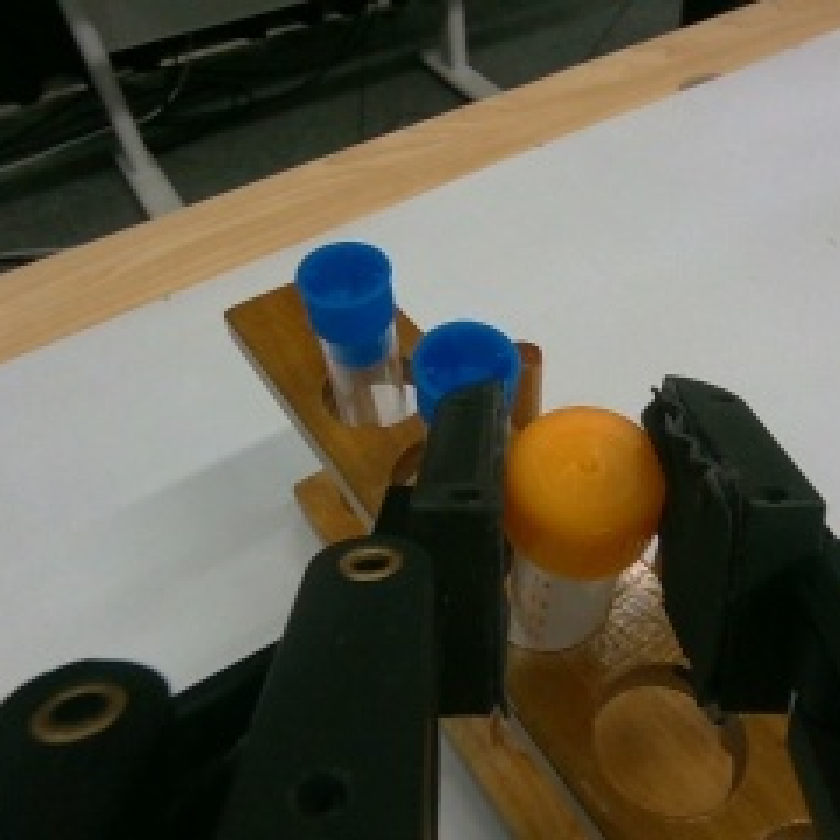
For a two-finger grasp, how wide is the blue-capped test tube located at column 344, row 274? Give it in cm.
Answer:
Looks like 1.4 cm.
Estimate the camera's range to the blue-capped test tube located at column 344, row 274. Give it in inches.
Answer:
The camera is 5.3 in from the blue-capped test tube located at column 344, row 274.
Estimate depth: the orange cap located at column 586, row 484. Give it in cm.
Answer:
Somewhere near 8.5 cm.
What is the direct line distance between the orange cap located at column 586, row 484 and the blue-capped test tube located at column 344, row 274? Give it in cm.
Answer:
They're about 7.1 cm apart.
